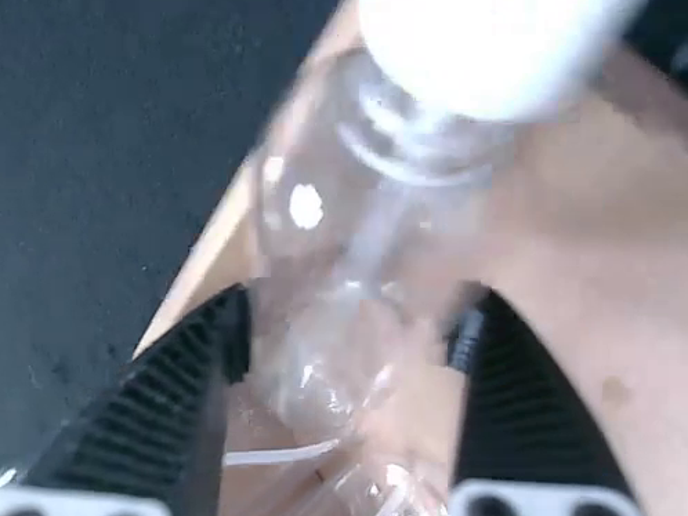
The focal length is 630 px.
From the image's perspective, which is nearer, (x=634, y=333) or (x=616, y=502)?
(x=616, y=502)

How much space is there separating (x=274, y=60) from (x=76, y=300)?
0.568 ft

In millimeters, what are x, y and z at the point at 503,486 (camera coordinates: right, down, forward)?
(21, 30, 84)

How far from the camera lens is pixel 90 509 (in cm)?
7.9

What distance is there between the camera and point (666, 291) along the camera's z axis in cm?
12.9

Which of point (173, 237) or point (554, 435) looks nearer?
point (554, 435)

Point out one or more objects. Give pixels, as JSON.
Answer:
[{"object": "clear bottle", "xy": [366, 164]}]

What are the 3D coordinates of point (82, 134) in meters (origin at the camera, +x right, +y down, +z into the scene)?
(-0.107, -0.051, 0.253)

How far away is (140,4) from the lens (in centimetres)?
20.8

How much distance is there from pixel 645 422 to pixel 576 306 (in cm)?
2.8

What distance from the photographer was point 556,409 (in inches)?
3.87

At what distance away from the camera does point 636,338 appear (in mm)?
136

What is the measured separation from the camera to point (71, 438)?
9.1cm

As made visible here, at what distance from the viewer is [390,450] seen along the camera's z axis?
188 mm

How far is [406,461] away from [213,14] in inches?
5.71

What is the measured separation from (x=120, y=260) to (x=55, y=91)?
77mm

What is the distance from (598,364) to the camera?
5.61 inches
